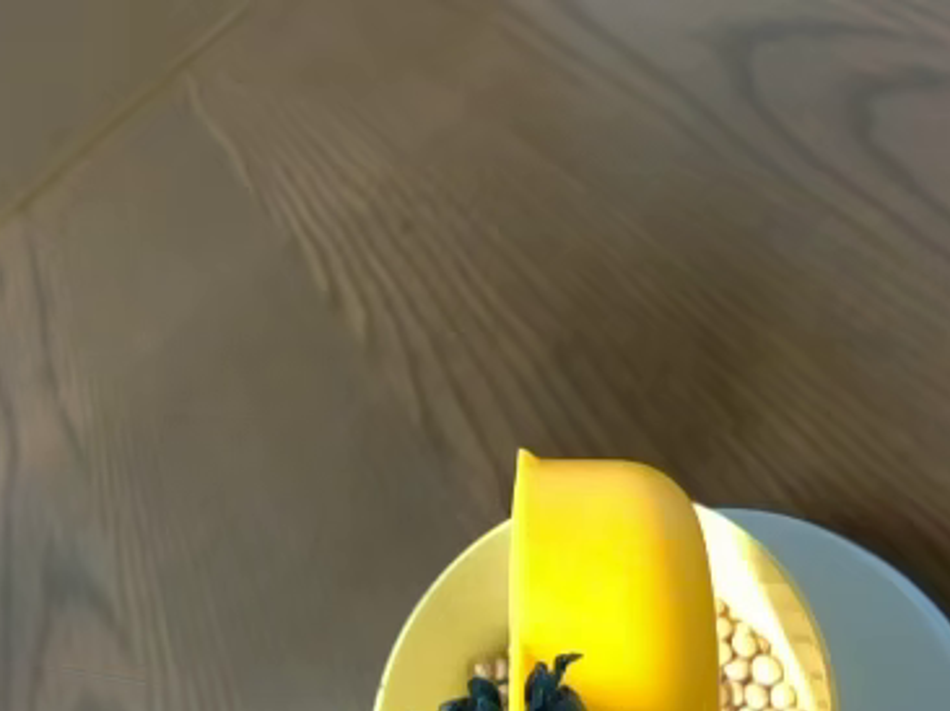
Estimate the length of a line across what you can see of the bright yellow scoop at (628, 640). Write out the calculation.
True size ≈ 3.0 cm
Opposite edges: (510, 640), (715, 640)
Apparent size = 715 - 510 = 205 px
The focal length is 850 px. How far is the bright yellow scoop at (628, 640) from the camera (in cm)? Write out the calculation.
Depth = focal length * true size / apparent size = 850 * 3.0 / 205 = 12.4 cm
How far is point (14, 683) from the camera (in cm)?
44.4
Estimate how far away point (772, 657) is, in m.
0.22
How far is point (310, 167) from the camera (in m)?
0.58
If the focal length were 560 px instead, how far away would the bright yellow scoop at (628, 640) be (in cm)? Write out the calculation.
Depth = focal length * true size / apparent size = 560 * 3.0 / 205 = 8.2 cm
